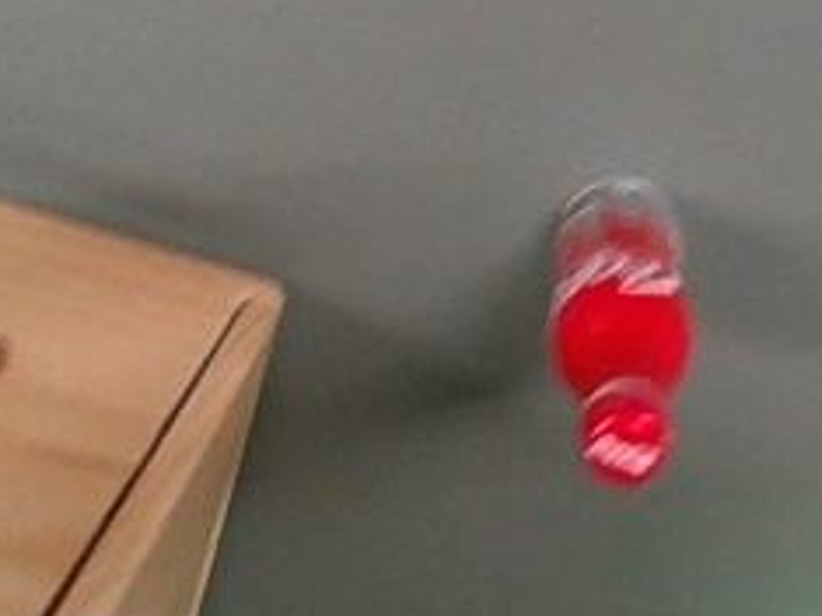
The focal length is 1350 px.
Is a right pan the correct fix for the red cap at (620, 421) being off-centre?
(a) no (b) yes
b
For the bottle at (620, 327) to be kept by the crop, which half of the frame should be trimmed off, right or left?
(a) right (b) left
b
